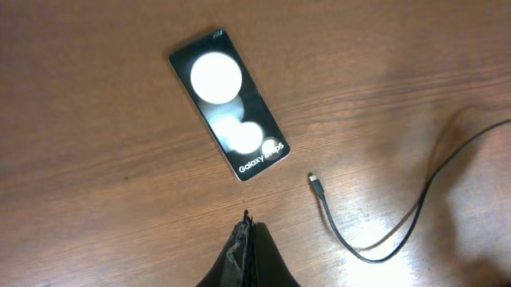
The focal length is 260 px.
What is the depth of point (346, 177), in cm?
33.4
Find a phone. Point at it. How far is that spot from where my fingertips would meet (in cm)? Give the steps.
Where the fingertips would meet: pixel (253, 235), depth: about 9.5 cm
Phone: pixel (206, 62), depth: about 29.2 cm
Ahead = object depth - fingertip depth = 29.2 - 9.5 = 19.7 cm
Right of the fingertips: about -5.5 cm
Down from the fingertips: about -12.6 cm
Straight-line distance = sqrt(ahead^2 + right^2 + down^2) = sqrt(19.7^2 + (-5.5)^2 + (-12.6)^2) = 24.0 cm
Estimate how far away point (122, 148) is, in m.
0.279
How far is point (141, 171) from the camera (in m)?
0.284
